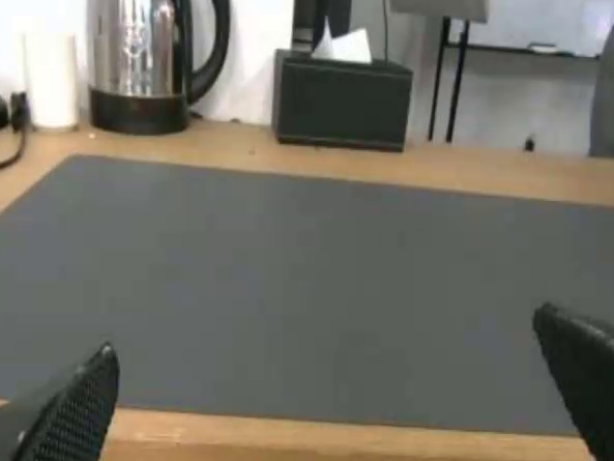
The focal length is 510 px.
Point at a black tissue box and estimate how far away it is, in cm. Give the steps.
Pixel: (331, 104)
Edges: (273, 95), (408, 106)
Apparent size = sqrt((408 - 273)^2 + (106 - 95)^2) = 135 px
Physical size: about 20.9 cm
Distance from the camera = focal length * physical size / apparent size = 510 * 20.9 / 135 = 79.0 cm
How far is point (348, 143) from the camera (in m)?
0.781
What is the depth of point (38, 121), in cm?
70.4
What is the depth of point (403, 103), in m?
0.771
